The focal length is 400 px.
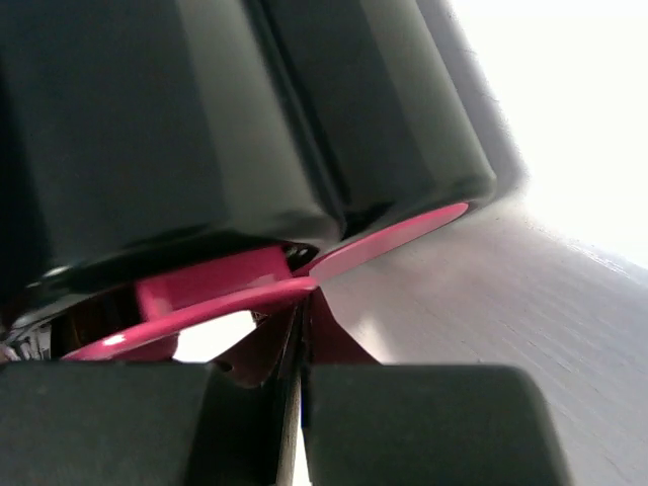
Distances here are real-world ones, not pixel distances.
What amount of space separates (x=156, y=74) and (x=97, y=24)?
1.3cm

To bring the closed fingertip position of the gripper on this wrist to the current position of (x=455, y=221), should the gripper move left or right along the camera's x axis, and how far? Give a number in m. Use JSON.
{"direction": "right", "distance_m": 0.050}

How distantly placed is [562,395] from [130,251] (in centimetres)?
12.3

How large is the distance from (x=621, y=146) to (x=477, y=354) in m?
0.077

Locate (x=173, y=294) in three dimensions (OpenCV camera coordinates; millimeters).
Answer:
(-27, 8, 72)

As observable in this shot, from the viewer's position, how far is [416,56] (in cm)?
9.8

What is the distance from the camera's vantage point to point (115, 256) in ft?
0.199

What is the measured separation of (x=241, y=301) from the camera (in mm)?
76

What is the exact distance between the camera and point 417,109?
9.4cm

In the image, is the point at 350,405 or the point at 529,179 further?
the point at 529,179

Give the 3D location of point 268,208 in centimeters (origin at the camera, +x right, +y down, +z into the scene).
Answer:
(-1.0, -0.7, 7.0)

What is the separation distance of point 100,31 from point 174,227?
36 millimetres

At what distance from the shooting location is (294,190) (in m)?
0.074

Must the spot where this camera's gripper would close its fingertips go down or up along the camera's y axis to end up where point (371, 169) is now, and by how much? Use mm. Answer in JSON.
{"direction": "up", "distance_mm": 35}

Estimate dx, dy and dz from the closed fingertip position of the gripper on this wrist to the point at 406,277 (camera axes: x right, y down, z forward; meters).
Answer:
(0.038, -0.005, 0.005)

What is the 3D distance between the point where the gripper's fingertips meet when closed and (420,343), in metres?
0.049

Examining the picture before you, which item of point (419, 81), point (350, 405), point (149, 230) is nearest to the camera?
point (350, 405)

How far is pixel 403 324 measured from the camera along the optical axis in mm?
161

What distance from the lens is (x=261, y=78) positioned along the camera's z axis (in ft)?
0.257

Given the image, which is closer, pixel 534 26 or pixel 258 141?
pixel 258 141

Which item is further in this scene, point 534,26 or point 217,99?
point 534,26

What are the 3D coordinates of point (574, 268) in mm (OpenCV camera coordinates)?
(69, 5, 108)

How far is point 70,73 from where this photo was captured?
6.4 centimetres

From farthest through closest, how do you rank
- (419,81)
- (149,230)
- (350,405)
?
1. (419,81)
2. (149,230)
3. (350,405)

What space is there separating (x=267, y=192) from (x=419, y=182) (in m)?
0.038

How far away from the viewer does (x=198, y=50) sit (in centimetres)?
7.1

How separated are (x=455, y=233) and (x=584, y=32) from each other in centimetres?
6.4
